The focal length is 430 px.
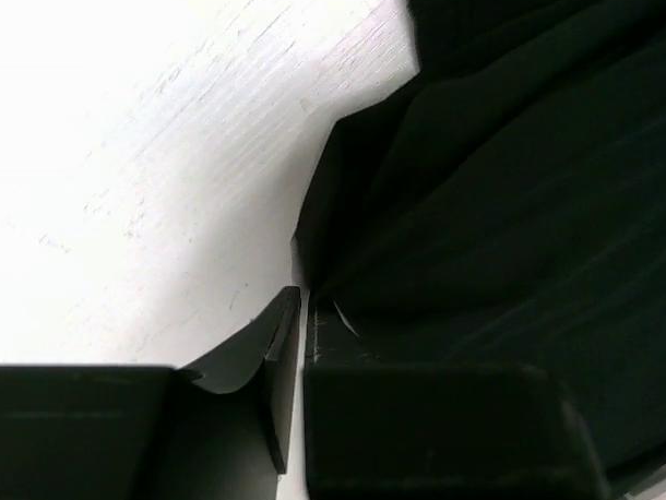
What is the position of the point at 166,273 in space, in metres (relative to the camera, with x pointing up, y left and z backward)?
(-0.010, 0.073, -0.186)

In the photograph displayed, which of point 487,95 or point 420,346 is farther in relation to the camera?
point 420,346

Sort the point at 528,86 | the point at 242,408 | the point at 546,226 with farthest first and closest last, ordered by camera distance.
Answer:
1. the point at 546,226
2. the point at 528,86
3. the point at 242,408

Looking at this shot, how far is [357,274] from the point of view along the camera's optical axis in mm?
194

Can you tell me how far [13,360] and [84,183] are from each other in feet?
0.330

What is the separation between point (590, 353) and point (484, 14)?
0.179 metres

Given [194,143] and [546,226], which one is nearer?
[194,143]

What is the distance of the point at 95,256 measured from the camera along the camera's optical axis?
178mm

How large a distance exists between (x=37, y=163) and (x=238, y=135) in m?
0.077

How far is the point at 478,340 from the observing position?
215mm

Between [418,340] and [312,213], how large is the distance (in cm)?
8.3

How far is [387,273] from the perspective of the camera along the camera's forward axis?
0.195 metres

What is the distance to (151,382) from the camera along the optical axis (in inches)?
1.32

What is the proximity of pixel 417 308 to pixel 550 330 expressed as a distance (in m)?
0.074

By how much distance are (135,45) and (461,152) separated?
5.07 inches

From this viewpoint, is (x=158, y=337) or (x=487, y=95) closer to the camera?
(x=487, y=95)

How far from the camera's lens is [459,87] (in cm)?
16.4

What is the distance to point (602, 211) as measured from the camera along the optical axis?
0.643ft

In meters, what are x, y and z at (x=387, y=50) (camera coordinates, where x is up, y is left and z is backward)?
(0.074, -0.020, -0.158)

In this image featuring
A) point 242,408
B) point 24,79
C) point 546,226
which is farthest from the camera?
point 546,226

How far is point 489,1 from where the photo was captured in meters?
0.158

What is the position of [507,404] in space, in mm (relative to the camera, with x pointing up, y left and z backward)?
(-12, -13, -33)

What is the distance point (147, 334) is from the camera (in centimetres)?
20.0
